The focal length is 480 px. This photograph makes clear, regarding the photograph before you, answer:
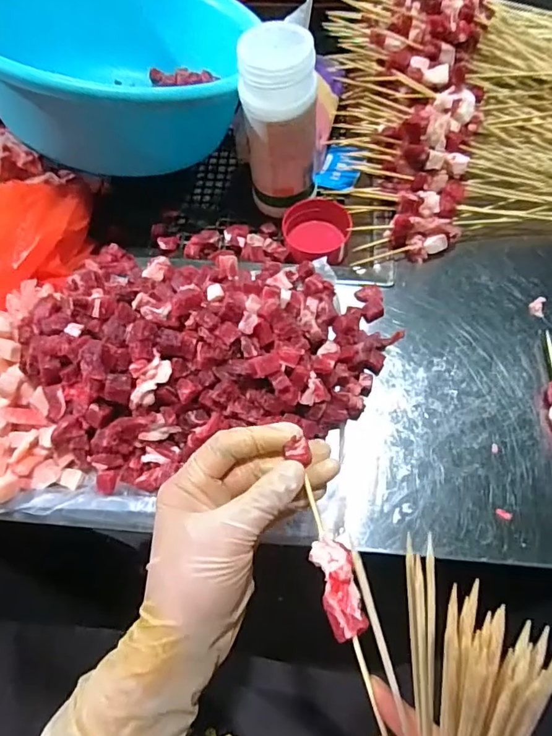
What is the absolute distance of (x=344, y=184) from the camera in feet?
1.668

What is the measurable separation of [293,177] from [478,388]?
25.1cm

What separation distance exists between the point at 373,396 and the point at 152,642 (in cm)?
24.4

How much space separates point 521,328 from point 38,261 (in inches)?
16.38

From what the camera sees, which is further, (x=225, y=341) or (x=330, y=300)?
(x=330, y=300)

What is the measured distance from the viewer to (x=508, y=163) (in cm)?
45.3

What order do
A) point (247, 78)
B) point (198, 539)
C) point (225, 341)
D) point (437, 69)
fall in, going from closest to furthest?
point (198, 539) < point (225, 341) < point (247, 78) < point (437, 69)

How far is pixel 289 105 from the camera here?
0.383 m

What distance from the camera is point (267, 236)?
48.1 centimetres

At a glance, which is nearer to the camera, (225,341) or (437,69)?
(225,341)

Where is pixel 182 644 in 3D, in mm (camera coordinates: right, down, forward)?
(-44, 132, 230)

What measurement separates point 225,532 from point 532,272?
37.0cm

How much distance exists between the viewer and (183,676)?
23.3 cm

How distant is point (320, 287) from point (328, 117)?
21.1cm

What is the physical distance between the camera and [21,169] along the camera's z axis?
1.484 feet

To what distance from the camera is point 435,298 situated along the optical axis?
0.434m

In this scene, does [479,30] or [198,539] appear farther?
[479,30]

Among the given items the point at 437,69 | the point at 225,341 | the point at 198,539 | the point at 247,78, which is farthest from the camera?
the point at 437,69

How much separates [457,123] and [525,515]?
330mm

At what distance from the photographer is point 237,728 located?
0.424 m

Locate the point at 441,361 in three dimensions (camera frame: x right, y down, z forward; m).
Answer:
(0.140, -0.005, 0.407)

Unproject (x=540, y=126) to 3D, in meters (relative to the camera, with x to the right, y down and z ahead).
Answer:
(0.254, -0.232, 0.462)

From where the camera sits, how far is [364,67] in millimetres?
508
